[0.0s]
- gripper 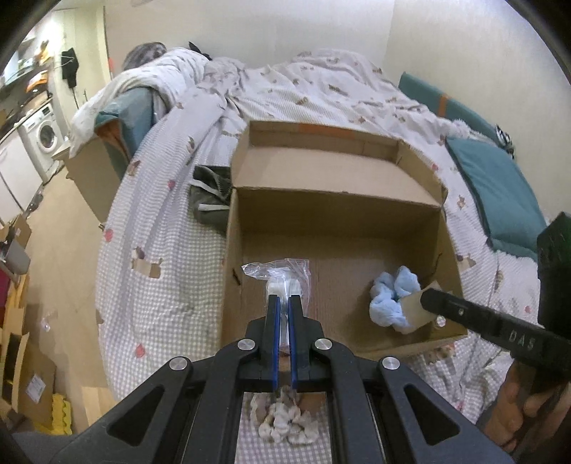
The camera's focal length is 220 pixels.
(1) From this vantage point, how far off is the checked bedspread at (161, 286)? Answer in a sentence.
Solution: Relative to the camera, the checked bedspread at (161, 286) sits at a depth of 28.6 centimetres.
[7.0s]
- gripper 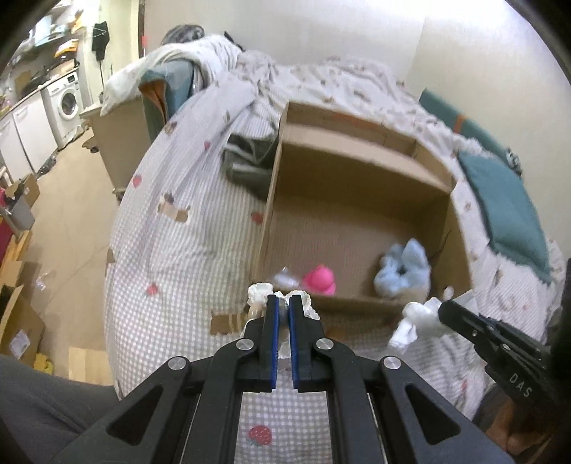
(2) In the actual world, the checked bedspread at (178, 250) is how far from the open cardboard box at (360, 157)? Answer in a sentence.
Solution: The checked bedspread at (178, 250) and the open cardboard box at (360, 157) are 28.2 centimetres apart.
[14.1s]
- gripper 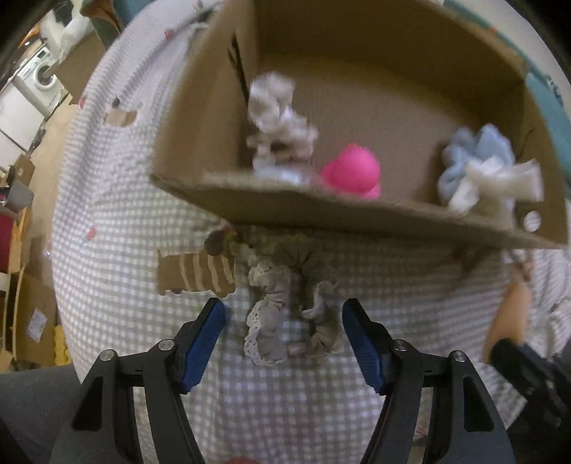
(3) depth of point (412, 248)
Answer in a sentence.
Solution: Point (412, 248) is at a depth of 14.1 centimetres.
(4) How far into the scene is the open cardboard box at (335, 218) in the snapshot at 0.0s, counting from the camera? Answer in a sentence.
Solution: The photo places the open cardboard box at (335, 218) in the snapshot at 0.0s at a depth of 28.5 centimetres.
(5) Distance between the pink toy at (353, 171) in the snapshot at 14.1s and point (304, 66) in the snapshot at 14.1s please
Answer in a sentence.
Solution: As the crow flies, the pink toy at (353, 171) in the snapshot at 14.1s to point (304, 66) in the snapshot at 14.1s is 13.5 centimetres.
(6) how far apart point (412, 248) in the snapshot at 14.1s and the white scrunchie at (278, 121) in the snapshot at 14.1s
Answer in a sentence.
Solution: distance from point (412, 248) in the snapshot at 14.1s to the white scrunchie at (278, 121) in the snapshot at 14.1s is roughly 12.5 centimetres
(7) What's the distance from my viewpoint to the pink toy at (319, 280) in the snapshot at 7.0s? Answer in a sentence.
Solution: The pink toy at (319, 280) in the snapshot at 7.0s is at a depth of 25.6 centimetres.
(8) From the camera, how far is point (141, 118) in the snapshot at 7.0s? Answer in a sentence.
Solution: The scene depth at point (141, 118) in the snapshot at 7.0s is 51.4 centimetres.
